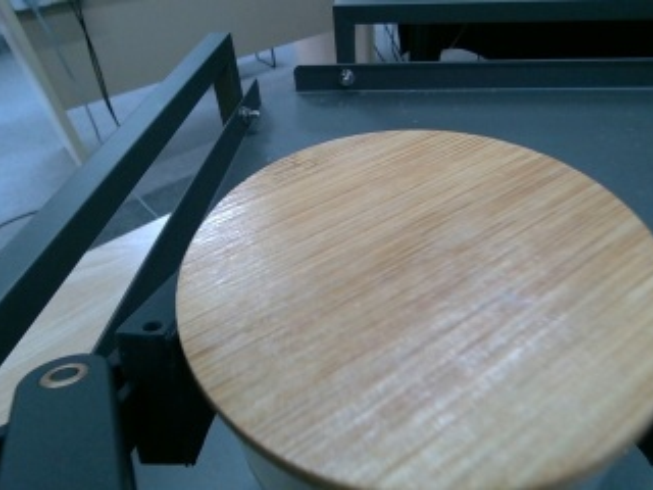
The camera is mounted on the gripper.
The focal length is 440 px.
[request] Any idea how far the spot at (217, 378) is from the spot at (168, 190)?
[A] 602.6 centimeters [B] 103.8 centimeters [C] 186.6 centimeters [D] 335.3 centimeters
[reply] C
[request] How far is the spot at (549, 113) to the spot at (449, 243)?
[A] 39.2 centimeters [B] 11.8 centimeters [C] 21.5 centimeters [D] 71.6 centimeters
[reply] C
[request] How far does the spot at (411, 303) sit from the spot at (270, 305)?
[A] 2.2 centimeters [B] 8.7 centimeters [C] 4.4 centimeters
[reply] A
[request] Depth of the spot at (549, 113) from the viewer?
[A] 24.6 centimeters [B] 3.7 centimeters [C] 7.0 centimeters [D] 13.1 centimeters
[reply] A
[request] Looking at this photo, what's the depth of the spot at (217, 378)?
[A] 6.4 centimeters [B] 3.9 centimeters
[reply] A
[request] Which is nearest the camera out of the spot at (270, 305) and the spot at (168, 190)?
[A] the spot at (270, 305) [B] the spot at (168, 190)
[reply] A
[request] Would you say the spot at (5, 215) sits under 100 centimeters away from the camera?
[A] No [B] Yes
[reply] A
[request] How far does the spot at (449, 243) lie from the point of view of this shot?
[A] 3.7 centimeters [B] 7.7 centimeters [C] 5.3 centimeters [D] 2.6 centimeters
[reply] B
